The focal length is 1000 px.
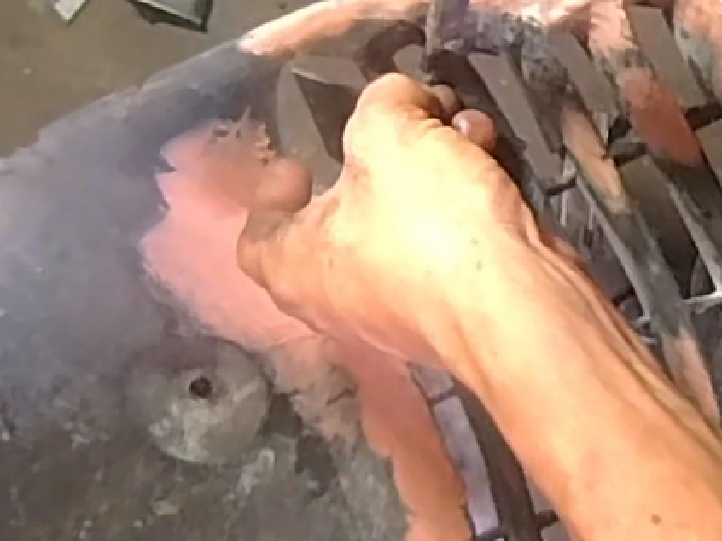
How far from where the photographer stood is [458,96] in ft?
1.130

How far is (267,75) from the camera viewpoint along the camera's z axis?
34.7 centimetres

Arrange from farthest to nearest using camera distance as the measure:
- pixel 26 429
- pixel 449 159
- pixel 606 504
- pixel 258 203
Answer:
pixel 26 429, pixel 258 203, pixel 449 159, pixel 606 504

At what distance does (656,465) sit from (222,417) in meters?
0.264

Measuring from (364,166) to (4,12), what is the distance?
1.091 feet

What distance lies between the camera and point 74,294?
415 millimetres

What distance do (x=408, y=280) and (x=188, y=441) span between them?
22.9cm

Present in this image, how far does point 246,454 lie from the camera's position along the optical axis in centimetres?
44.9

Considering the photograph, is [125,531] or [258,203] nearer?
[258,203]

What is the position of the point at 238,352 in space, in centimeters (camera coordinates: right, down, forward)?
(-5.2, 3.5, 43.6)

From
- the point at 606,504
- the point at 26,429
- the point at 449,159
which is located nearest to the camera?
the point at 606,504

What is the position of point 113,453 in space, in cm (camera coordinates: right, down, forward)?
(-10.9, 8.0, 45.9)

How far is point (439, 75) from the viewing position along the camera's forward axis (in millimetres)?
347

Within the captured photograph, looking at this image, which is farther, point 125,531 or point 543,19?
point 125,531

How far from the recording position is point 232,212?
0.389 metres

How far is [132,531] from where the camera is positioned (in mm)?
466

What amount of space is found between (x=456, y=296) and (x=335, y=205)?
5.2 cm

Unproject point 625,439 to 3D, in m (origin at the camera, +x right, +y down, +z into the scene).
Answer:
(0.061, 0.039, 0.229)

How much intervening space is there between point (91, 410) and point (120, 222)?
0.103m

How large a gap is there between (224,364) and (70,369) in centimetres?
6.5

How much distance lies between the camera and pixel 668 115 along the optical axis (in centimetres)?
30.9

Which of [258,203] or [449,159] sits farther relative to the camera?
[258,203]

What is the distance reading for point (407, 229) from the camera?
0.265 m
